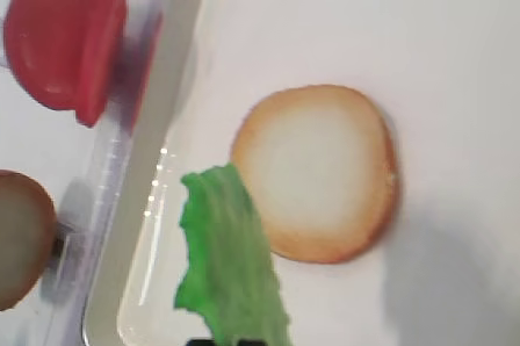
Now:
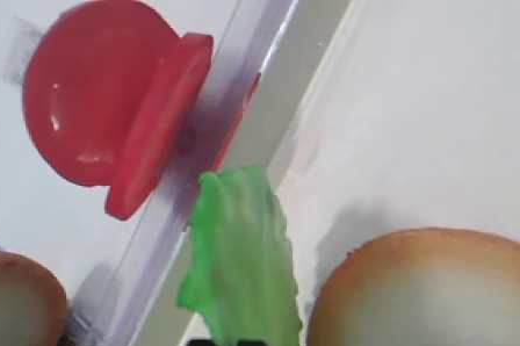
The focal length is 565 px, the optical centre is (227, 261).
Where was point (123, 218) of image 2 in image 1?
[90, 126]
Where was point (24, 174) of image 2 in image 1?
out of view
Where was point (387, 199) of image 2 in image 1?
[264, 82]
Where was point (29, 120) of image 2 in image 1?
[10, 61]
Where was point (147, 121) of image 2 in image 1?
[96, 48]
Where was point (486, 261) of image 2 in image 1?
[323, 99]
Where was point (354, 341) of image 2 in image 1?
[256, 171]
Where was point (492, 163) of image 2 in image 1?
[321, 43]
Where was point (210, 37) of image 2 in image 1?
out of view
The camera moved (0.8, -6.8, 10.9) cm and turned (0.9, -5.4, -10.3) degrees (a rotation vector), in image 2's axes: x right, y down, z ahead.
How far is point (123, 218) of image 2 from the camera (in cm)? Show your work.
Match in image 1: (90, 126)
Lens distortion: small
Corrected for the turn = (90, 126) rotated by (-0.9, 5.4, 10.3) degrees = (170, 120)
Shift in y = 120 − 218 = -98 px
Pixels from centre = 120 − 261 = -141 px
Depth = (focal length × move down − pixels from centre × move ahead) / shift = (565 × (-6.8) − (-141) × 10.9) / (-98) = (-3842 − (-1536.9)) / (-98) = -2305.1 / (-98) = 23.5 cm
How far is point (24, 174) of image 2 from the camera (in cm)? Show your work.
Match in image 1: out of view, so can't triangulate
Estimated depth ≈ 34.2 cm
